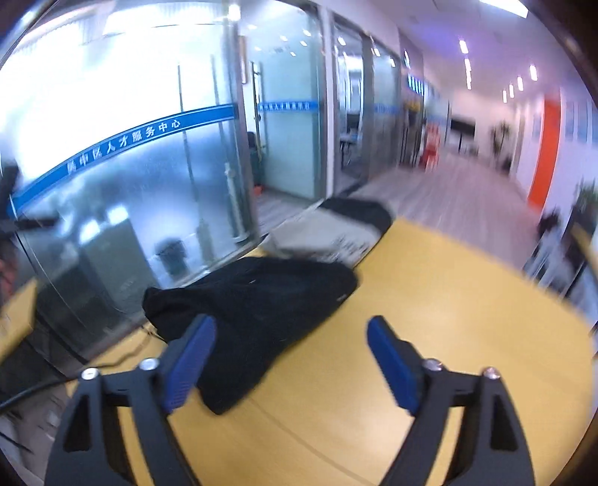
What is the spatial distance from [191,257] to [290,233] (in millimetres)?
1287

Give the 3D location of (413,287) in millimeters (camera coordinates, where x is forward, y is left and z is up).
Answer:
(566, -335, -81)

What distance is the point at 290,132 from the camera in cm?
216.4

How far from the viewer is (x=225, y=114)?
1.341 metres

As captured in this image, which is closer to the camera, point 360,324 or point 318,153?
point 360,324

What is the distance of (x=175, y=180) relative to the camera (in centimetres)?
131.9

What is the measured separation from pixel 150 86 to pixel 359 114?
2740 millimetres

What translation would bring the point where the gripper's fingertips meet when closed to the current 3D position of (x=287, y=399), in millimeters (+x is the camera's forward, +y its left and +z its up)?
(235, 8, -222)

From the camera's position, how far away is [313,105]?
185.4 cm

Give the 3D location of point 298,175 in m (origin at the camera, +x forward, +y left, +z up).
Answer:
(2.441, -0.079, 0.909)

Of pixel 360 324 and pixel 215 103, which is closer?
pixel 360 324

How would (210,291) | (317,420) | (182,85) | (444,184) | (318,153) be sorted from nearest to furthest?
(317,420) → (210,291) → (182,85) → (318,153) → (444,184)

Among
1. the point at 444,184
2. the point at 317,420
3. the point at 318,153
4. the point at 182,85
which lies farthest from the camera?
the point at 444,184

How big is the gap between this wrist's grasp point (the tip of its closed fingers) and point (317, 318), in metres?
0.351

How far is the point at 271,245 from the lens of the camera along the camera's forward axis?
658mm

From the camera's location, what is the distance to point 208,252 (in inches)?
70.88

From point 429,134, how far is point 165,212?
198.53 inches

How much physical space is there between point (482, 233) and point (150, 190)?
3.315 metres

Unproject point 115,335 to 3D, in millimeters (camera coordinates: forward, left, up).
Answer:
(1266, 1294, -574)

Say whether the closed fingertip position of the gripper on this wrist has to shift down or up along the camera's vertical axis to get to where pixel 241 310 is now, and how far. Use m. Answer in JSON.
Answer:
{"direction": "down", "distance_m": 0.059}

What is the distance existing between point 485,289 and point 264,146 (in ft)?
8.304

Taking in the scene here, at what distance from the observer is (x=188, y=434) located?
299mm

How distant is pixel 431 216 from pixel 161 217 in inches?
106.58

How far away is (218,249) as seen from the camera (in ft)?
6.091

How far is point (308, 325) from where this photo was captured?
0.450 metres

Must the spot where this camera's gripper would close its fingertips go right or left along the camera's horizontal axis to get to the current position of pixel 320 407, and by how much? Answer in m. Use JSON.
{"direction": "right", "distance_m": 0.051}

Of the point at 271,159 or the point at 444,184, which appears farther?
the point at 444,184
